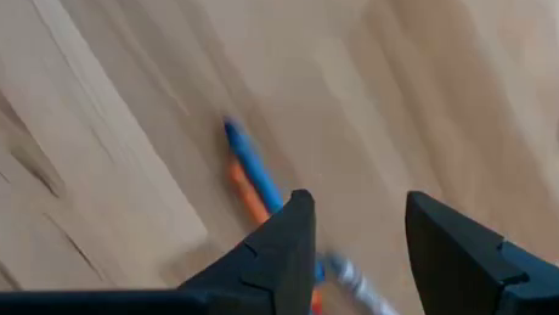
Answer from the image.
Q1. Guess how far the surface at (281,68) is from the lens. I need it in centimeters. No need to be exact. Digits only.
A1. 19

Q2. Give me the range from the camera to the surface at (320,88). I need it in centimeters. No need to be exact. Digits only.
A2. 19

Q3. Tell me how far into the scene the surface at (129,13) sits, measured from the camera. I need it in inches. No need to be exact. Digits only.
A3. 7

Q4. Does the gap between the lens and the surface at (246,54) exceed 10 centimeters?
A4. yes

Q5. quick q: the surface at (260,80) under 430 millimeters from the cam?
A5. yes

